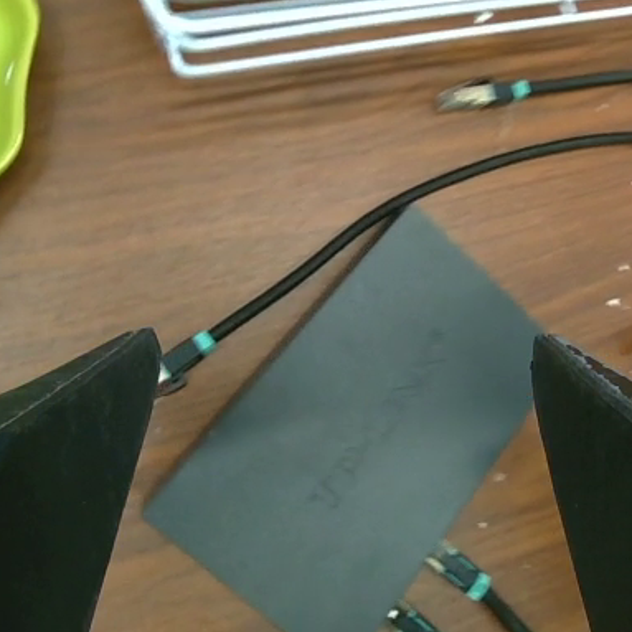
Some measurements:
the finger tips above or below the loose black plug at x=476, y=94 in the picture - Below.
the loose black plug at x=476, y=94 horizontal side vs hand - Right.
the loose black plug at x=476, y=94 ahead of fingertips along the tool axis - 17.6 centimetres.
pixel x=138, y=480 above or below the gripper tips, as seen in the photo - Below.
